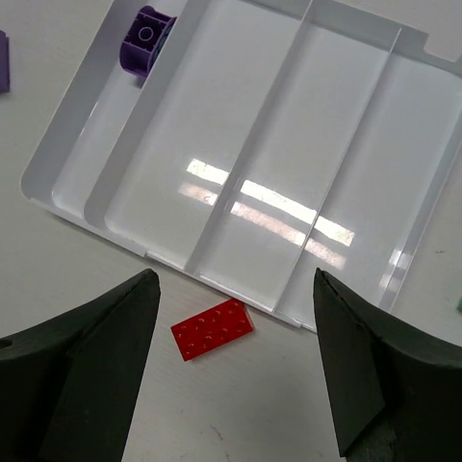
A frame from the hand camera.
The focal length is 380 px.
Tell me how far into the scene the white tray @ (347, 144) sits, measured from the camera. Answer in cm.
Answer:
Estimated at 33.5 centimetres.
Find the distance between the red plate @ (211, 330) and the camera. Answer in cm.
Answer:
Roughly 31.5 centimetres.
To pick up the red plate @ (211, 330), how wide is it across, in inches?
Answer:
I'd say 1.3 inches.
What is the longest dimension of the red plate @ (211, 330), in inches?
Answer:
It comes to about 2.6 inches.
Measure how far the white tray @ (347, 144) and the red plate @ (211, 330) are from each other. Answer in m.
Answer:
~0.201 metres
